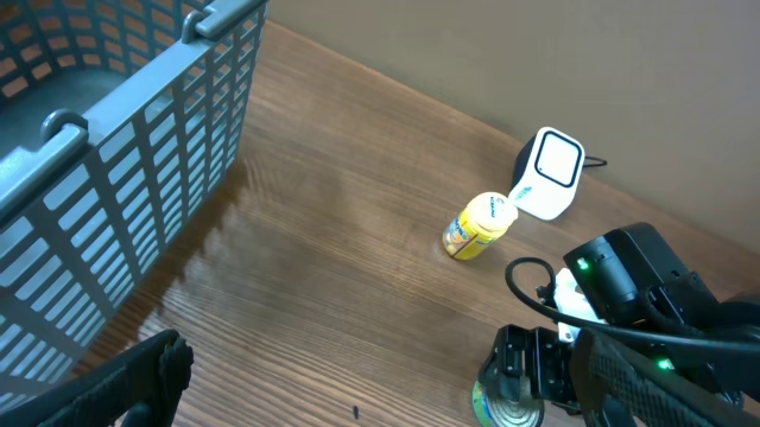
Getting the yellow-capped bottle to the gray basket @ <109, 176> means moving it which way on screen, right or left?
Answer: Left.
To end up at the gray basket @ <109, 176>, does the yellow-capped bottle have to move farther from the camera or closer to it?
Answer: Closer.
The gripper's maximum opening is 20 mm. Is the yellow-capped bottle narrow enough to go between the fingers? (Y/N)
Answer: N.
